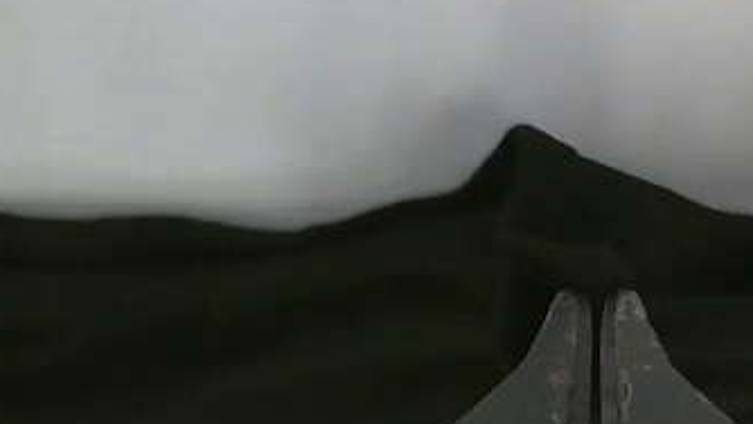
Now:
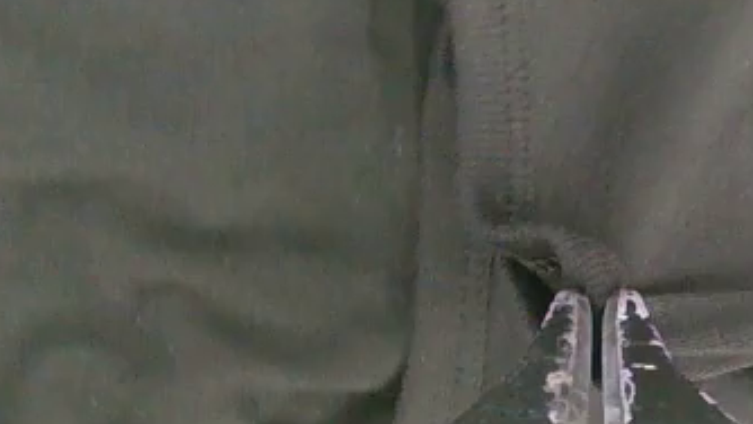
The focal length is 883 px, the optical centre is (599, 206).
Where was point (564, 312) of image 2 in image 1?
on the gripper
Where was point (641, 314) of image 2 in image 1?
on the gripper
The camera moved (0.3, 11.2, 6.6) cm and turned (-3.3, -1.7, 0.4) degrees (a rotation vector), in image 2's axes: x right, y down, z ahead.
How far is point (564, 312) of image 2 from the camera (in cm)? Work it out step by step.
In image 1: it moves with the camera, so can't triangulate
Depth by eye ≈ 13.2 cm
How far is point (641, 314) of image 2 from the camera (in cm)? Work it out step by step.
In image 1: it moves with the camera, so can't triangulate
Depth by eye ≈ 13.1 cm
